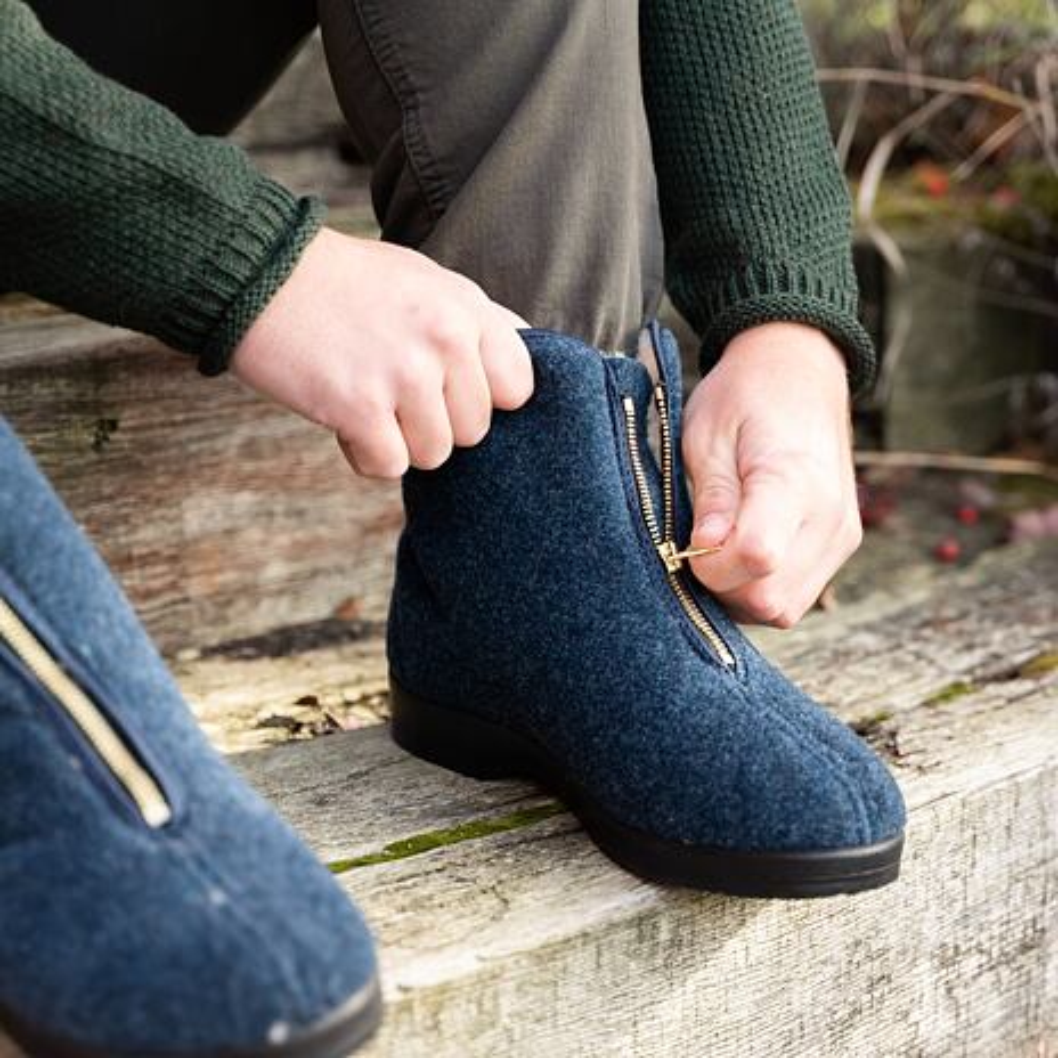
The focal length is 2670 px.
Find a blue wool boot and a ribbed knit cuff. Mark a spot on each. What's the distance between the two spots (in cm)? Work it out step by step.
Blue wool boot: at (616, 648), depth ≈ 123.0 cm
Ribbed knit cuff: at (240, 274), depth ≈ 116.0 cm
Offset across the image ≈ 23.4 cm
Depth offset = 123.0 - 116.0 = 7.0 cm
Total distance = sqrt(offset across the image^2 + depth offset^2) = sqrt(23.4^2 + 7.0^2) = 24.4 cm
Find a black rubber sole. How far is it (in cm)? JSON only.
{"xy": [632, 842], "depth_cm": 122.9}
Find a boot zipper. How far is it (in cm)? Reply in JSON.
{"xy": [669, 521], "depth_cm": 127.2}
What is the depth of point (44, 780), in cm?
104.4
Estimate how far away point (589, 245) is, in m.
1.27
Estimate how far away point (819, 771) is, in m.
1.19
